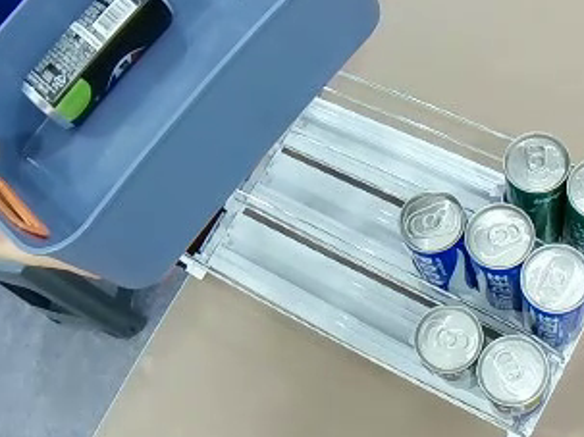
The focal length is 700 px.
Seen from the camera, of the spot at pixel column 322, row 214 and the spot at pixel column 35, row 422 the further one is the spot at pixel column 35, row 422.
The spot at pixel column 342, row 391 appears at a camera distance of 62.8 centimeters.
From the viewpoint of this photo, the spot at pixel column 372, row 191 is 68.6 centimeters away.
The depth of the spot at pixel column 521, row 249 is 48.0 centimeters.
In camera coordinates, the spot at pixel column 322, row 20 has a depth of 40.0 centimeters.
